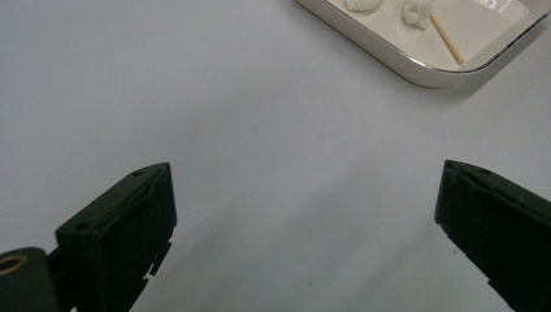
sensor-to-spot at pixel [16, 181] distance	5.0 inches.
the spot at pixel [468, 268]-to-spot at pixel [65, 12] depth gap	2.9 inches.
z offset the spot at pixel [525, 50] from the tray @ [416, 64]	1.4 inches.
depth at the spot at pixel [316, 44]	7.1 inches.
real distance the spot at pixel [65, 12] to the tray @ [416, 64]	8.9 inches.
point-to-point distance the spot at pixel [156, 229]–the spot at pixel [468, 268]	4.8 inches.
